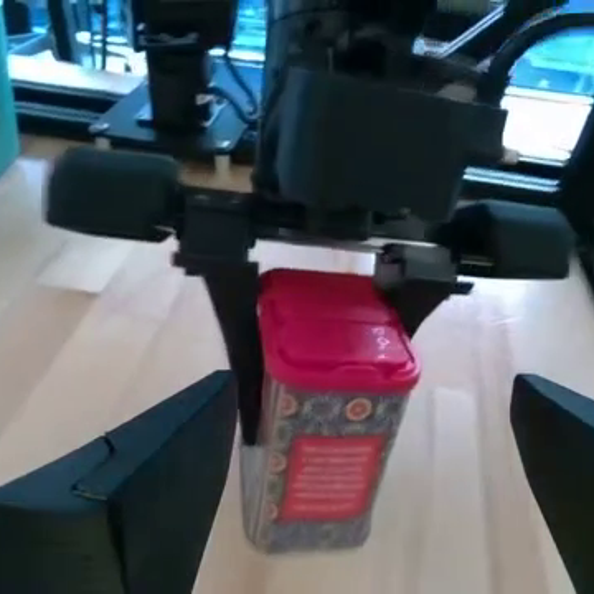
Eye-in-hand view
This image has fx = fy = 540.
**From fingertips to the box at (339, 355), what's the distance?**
0.046 metres

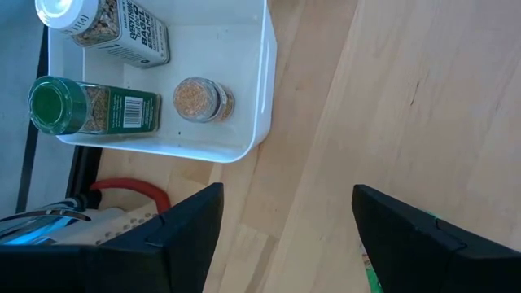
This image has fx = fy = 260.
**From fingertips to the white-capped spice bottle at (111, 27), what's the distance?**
0.204 metres

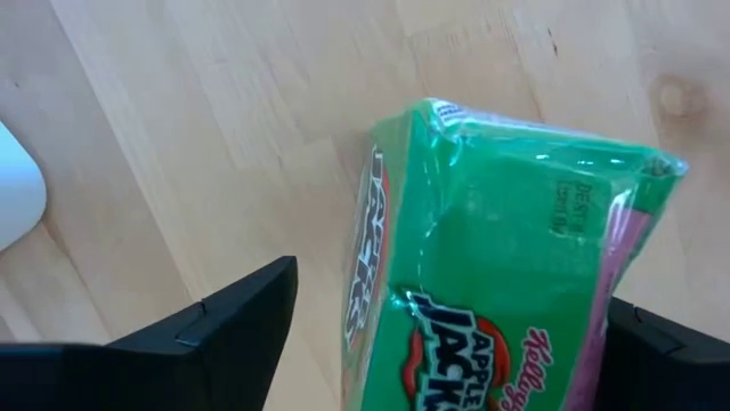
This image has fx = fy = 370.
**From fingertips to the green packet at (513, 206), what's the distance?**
0.057 metres

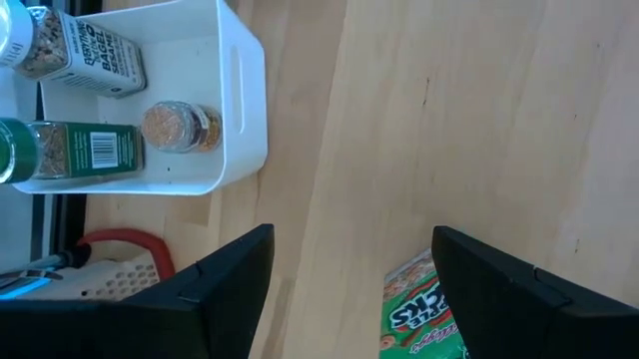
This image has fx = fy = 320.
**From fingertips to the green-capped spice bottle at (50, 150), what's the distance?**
0.235 metres

